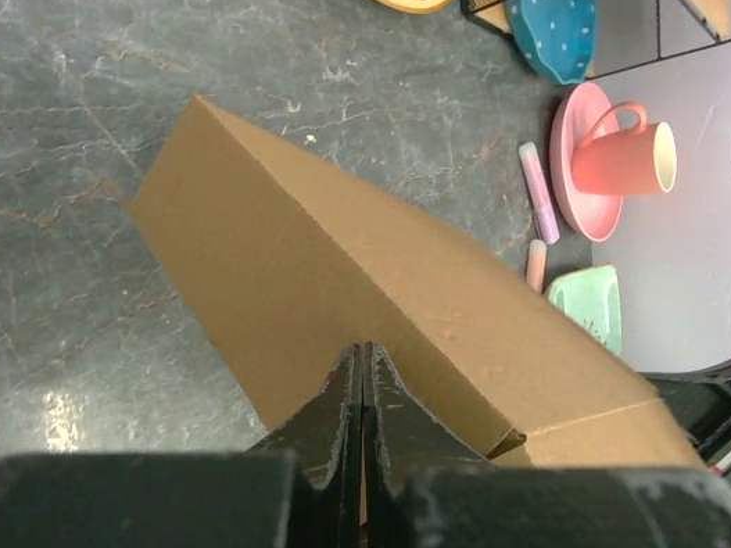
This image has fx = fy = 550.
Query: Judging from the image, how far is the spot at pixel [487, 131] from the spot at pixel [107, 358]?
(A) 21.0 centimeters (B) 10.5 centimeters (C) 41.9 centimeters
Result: C
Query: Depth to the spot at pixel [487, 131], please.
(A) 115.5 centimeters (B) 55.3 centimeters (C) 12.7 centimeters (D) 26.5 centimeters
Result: B
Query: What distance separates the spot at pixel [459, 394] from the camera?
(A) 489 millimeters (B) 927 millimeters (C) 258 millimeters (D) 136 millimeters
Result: D
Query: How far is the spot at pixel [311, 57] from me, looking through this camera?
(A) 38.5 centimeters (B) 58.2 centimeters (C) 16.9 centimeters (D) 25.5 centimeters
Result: A
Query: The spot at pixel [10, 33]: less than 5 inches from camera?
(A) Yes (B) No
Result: B
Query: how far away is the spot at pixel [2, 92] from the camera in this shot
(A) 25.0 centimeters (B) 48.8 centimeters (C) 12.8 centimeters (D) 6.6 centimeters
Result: A
